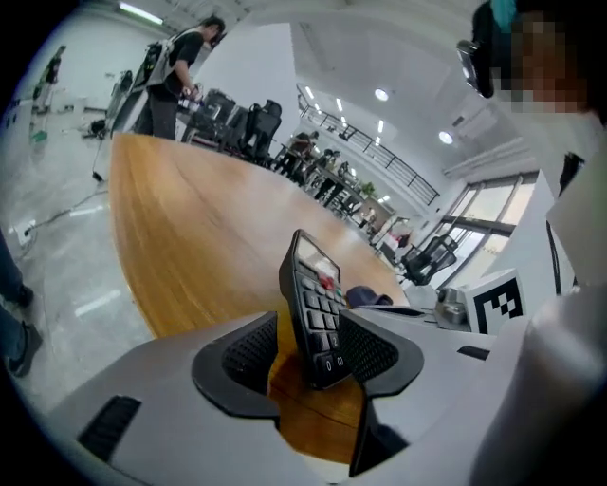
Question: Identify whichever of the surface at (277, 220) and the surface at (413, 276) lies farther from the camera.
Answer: The surface at (413, 276) sits farther back.

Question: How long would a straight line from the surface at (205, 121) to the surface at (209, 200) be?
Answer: That's roughly 1446 mm.

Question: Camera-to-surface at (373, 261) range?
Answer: 642 mm.

